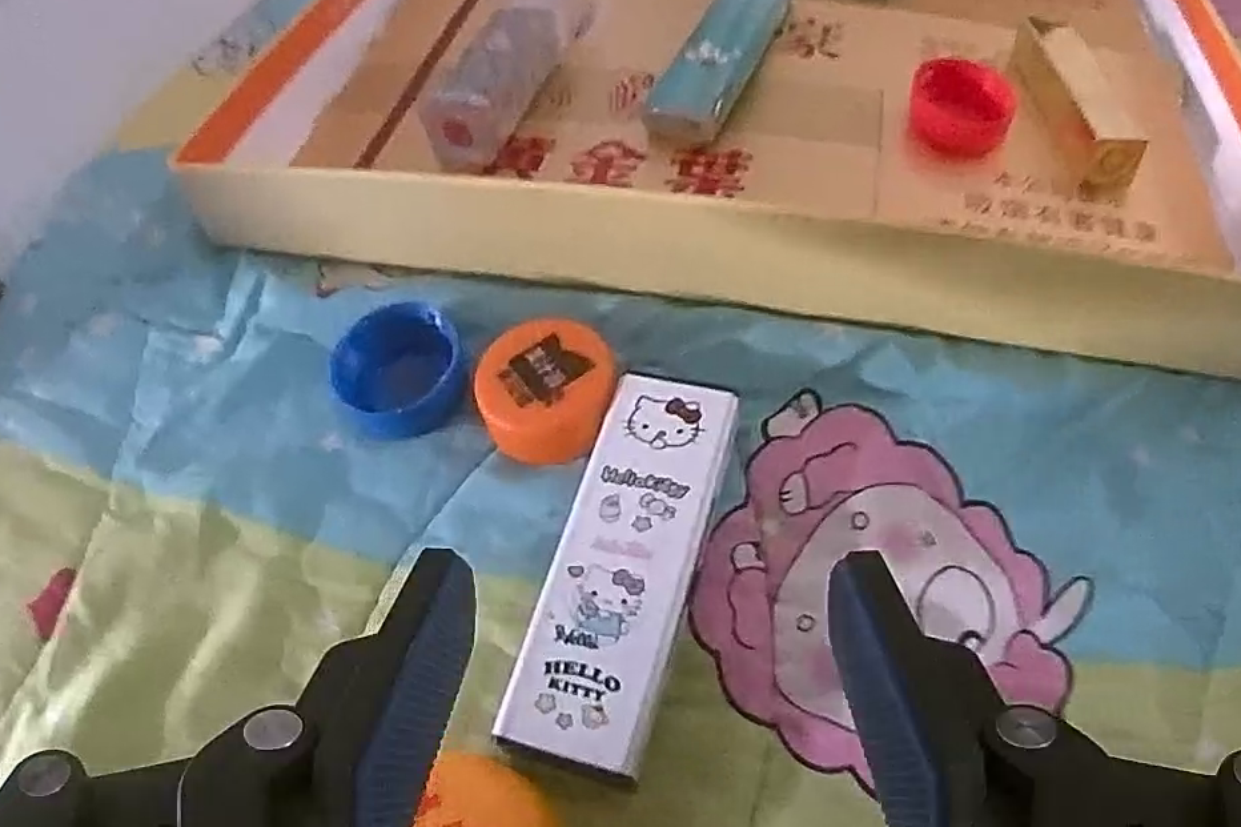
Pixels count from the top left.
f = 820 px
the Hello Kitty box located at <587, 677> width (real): 2.5 centimeters.
